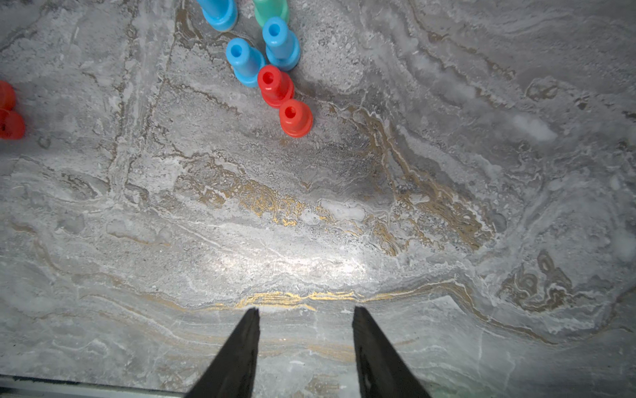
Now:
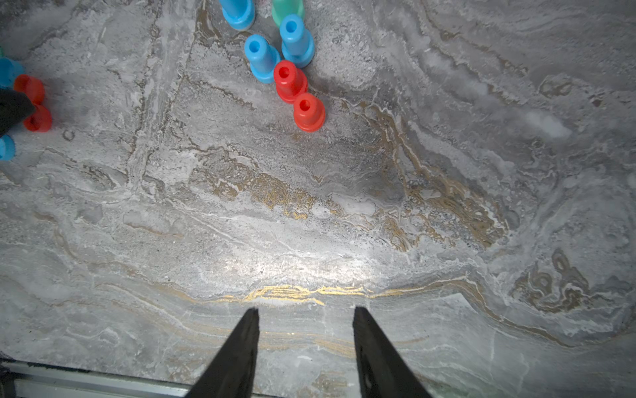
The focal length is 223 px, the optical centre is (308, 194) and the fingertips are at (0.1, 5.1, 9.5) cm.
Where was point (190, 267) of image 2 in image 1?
[179, 276]
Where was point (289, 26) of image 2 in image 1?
[272, 29]
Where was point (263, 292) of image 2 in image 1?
[254, 299]
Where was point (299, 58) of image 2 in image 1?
[284, 61]
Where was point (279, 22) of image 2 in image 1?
[262, 24]
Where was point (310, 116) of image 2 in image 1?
[296, 122]
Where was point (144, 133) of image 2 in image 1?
[125, 139]
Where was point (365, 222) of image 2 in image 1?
[355, 228]
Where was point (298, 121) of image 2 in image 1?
[284, 127]
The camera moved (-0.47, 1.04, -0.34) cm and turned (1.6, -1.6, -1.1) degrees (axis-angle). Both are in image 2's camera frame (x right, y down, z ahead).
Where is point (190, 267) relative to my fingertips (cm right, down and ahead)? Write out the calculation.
Match in image 1: (179, 276)
Lens distortion: small
Without the rotation = (179, 276) rotated by (-1.6, 1.6, 1.1) degrees = (184, 279)
Shift in y = 279 - 267 = 12 px
Pixels from centre = 279 - 194 = 85 px
Depth = (focal length · move down - pixels from centre · move ahead) / shift = (223 · 1.04 - 85 · (-0.34)) / 12 = (231.92 - (-28.9)) / 12 = 260.82 / 12 = 21.7 cm
Right of the camera ≈ -11.4 cm
Down from the camera ≈ 6.6 cm
Offset = (right, down, depth) - fingertips = (-11.4, 6.6, 21.7) - (0.1, 5.1, 9.5) = (-11.5, 1.5, 12.2) cm
If I closed now, would that point be between the fingertips? no
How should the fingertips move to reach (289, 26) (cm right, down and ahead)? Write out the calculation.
Match in image 1: (272, 29)
Lens distortion: small
Without the rotation = (272, 29) rotated by (-1.6, 1.6, 1.1) degrees = (282, 38)
Shift in y = 38 - 26 = 12 px
Pixels from centre = 38 - 194 = -156 px
Depth = (focal length · move down - pixels from centre · move ahead) / shift = (223 · 1.04 - (-156) · (-0.34)) / 12 = (231.92 - 53.04) / 12 = 178.88 / 12 = 14.9 cm
Right of the camera ≈ -1.3 cm
Down from the camera ≈ -10.5 cm
Offset = (right, down, depth) - fingertips = (-1.3, -10.5, 14.9) - (0.1, 5.1, 9.5) = (-1.4, -15.6, 5.4) cm
If I closed now, would that point be between the fingertips? no
